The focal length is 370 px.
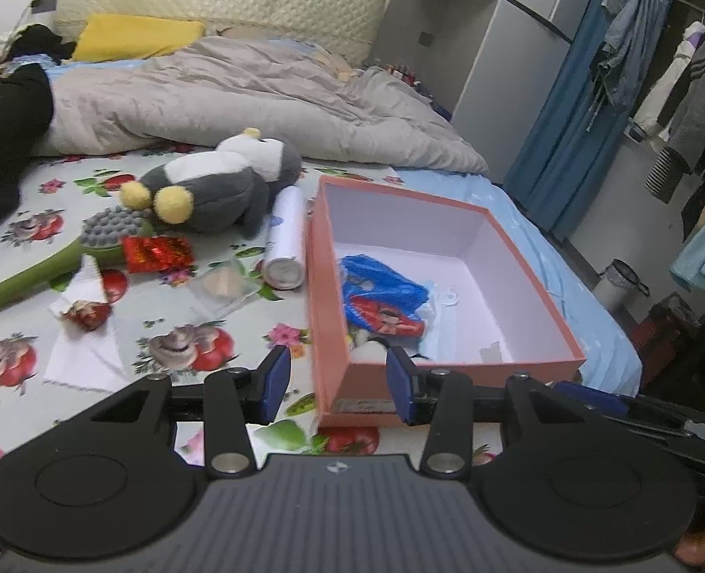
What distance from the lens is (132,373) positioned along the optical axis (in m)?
0.341

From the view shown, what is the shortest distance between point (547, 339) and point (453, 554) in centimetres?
48.3

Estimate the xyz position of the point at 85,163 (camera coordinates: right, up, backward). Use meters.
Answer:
(-0.550, 0.247, -0.570)

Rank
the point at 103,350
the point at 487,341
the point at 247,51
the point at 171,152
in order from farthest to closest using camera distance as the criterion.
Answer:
the point at 247,51 > the point at 171,152 > the point at 487,341 > the point at 103,350

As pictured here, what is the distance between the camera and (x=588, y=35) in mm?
1553

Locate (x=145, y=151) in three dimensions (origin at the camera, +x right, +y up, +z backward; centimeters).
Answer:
(-44.6, 28.9, -65.7)

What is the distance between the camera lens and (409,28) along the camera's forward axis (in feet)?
5.921

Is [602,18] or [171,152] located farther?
[602,18]

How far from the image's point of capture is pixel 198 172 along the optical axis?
0.462 metres

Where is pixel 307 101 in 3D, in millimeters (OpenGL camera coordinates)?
(-122, 513, -915)

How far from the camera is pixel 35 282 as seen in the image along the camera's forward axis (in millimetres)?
349

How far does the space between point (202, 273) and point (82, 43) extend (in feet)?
5.201

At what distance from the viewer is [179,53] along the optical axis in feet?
3.271

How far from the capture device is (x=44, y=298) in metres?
0.354

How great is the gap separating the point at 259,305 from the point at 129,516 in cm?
44.3

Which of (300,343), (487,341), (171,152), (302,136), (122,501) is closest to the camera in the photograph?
(122,501)

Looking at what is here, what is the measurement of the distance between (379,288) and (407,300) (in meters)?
0.041

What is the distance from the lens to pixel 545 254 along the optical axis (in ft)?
2.693

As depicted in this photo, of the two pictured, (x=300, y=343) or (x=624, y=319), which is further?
(x=624, y=319)

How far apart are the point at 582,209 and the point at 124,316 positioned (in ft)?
8.252

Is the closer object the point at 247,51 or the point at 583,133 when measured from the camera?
the point at 247,51

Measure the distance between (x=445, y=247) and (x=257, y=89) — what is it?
2.274 feet

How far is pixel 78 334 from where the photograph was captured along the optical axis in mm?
340
